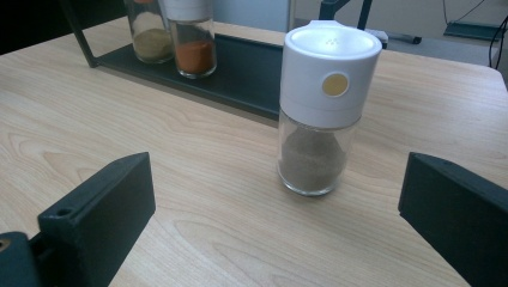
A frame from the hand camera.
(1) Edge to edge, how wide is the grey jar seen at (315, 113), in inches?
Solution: 2.1 in
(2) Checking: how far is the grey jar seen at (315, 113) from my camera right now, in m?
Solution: 0.164 m
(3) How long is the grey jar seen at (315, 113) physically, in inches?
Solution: 5.1 in
